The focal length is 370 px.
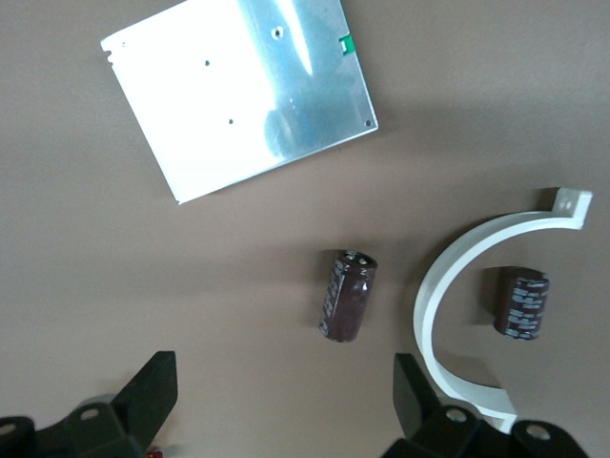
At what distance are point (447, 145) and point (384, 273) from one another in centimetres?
10.2

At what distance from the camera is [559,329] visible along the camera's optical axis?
29.3cm

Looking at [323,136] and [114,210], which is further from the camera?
[114,210]

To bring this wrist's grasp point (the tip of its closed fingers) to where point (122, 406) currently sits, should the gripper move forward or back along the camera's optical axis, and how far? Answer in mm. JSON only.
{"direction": "back", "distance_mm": 50}

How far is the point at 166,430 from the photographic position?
0.332 meters

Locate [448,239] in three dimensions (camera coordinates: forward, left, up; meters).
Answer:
(0.272, -0.103, -0.004)

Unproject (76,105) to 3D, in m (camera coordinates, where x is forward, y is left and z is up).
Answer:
(0.247, 0.156, 0.086)

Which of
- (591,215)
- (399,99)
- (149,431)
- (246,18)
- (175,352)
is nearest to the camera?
(149,431)

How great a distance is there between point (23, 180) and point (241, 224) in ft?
0.524

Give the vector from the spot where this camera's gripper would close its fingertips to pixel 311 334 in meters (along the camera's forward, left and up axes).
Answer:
(0.135, -0.013, -0.020)

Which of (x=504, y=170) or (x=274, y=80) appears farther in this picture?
(x=504, y=170)

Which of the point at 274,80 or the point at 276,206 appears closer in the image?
the point at 274,80

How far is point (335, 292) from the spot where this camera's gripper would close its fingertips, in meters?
0.103

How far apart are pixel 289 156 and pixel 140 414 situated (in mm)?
151

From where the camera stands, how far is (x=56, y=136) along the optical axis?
0.833 ft

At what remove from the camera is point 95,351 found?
307 mm

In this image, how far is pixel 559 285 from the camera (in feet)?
0.925

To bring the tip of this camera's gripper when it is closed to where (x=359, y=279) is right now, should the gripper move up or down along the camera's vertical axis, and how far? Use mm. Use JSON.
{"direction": "up", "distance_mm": 31}

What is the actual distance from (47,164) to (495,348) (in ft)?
1.212

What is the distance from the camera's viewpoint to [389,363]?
306mm

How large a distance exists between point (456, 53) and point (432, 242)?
0.418 feet

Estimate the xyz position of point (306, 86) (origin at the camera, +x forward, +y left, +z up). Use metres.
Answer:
(0.207, 0.001, 0.082)

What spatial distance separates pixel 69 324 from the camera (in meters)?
0.300

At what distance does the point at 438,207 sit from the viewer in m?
0.264

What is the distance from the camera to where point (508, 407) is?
0.292 meters

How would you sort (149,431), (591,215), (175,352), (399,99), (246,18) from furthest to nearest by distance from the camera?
(175,352) → (591,215) → (399,99) → (246,18) → (149,431)

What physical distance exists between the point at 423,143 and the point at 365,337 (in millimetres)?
156
